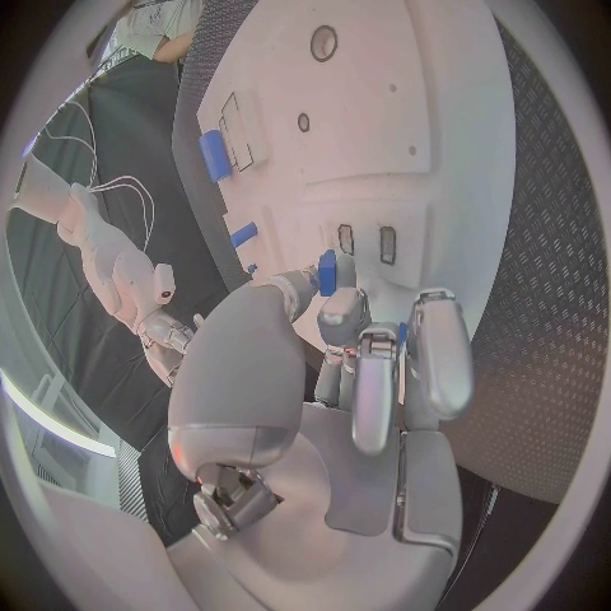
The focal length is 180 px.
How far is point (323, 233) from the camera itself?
0.513 feet

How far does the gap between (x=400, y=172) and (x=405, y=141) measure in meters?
0.01

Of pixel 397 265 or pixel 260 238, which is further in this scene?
pixel 260 238

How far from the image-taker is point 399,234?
104mm

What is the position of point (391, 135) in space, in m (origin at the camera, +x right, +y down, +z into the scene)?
(0.048, -0.078, 0.074)

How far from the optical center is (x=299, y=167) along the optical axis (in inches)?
5.23

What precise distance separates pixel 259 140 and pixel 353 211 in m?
0.12

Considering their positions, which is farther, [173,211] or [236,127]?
[173,211]

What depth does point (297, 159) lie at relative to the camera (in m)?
0.13

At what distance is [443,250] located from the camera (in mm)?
90

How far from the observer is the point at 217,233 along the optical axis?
429 mm

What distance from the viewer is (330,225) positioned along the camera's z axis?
0.478ft

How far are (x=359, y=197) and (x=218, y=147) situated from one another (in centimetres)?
21.2

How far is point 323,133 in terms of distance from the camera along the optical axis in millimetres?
101

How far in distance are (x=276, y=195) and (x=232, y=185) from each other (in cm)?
12.0

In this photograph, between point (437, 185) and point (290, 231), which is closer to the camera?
point (437, 185)

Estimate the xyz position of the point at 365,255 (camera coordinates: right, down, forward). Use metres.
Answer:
(0.047, -0.033, 0.133)
